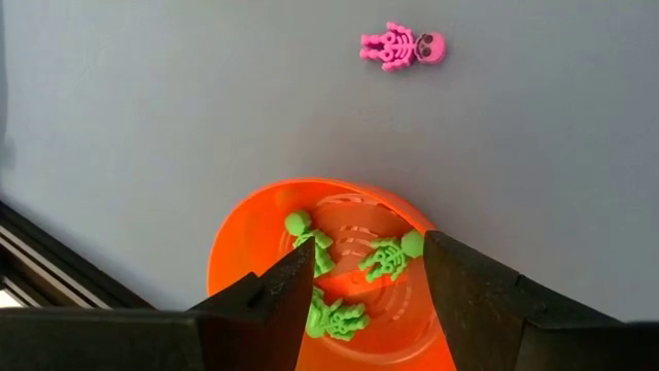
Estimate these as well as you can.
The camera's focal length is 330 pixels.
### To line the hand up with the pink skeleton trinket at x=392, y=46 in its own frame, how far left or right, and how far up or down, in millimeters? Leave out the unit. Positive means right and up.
(+14, +64)

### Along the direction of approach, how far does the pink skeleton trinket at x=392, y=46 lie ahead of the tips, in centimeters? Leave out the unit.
5.1

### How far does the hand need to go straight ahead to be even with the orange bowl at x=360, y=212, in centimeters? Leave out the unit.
5.3

